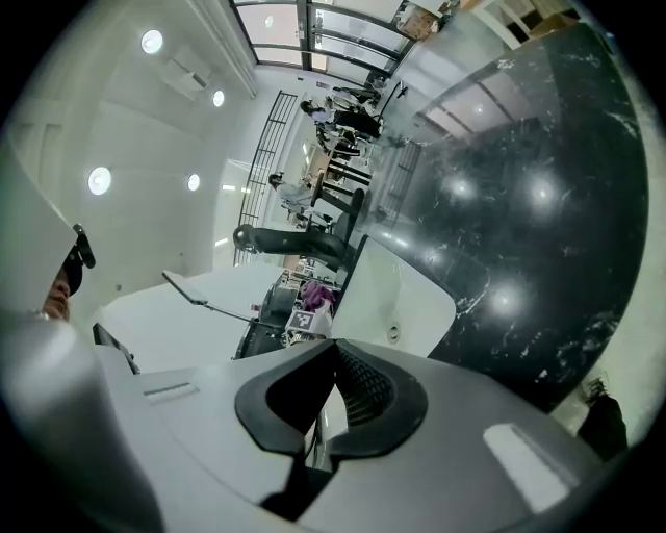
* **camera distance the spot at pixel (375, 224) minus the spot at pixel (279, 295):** -180.3 centimeters
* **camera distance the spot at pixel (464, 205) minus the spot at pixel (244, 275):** -323.5 centimeters
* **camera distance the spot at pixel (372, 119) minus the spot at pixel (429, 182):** 214.3 centimeters
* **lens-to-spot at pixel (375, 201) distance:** 36.8 centimeters
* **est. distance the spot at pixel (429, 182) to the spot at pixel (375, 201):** 19.9 centimeters
